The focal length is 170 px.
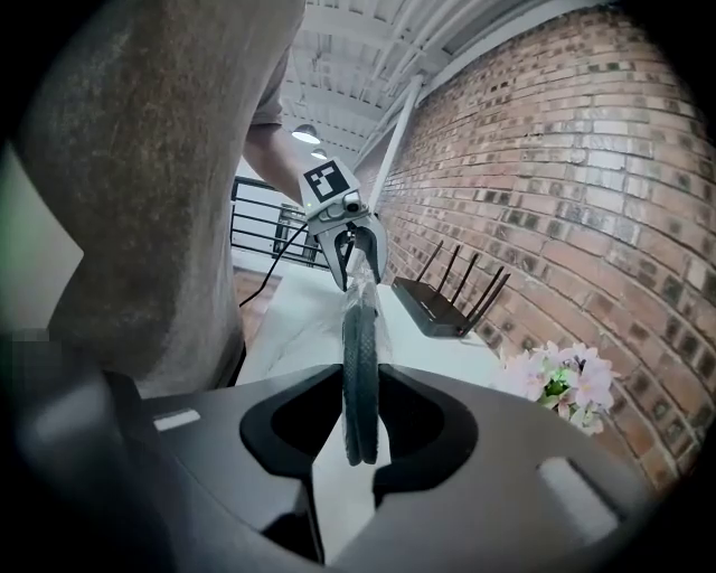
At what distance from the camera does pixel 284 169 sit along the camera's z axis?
0.256 m

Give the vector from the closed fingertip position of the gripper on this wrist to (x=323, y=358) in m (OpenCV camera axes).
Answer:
(-0.052, 0.069, 0.144)

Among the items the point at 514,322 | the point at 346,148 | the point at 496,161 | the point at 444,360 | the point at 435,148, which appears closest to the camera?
the point at 444,360

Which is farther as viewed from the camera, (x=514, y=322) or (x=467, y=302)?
(x=467, y=302)

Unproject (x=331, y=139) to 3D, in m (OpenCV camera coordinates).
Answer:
(-0.789, -3.823, 3.718)

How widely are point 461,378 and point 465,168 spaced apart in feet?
2.890

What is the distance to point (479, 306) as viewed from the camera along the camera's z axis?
44.6 centimetres

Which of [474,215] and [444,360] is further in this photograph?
[474,215]

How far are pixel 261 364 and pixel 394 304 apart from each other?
14.79 inches

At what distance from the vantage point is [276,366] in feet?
0.685

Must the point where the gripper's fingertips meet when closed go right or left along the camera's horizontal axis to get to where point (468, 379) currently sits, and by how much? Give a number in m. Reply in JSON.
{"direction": "right", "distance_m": 0.232}

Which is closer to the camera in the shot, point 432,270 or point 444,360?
point 444,360

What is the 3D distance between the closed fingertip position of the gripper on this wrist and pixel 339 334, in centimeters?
21.4

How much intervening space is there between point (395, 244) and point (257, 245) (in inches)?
66.01

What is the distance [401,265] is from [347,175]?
91.4 cm

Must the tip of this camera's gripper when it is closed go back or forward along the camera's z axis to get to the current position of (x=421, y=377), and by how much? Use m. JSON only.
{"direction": "back", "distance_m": 0.024}

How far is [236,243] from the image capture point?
173.4cm

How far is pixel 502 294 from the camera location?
43.0cm

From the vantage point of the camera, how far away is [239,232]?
5.429 ft

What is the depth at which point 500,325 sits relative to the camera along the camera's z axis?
41.5 cm

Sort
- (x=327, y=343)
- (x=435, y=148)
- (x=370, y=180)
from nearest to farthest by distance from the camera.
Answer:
(x=327, y=343), (x=435, y=148), (x=370, y=180)

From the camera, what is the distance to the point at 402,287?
52.8cm

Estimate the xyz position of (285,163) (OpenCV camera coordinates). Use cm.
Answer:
(-13.5, -21.1, 25.2)

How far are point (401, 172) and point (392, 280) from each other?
3.486ft

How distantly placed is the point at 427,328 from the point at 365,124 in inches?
179.60

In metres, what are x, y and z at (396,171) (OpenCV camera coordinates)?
(0.362, -1.119, 1.528)

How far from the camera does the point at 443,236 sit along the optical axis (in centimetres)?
75.3
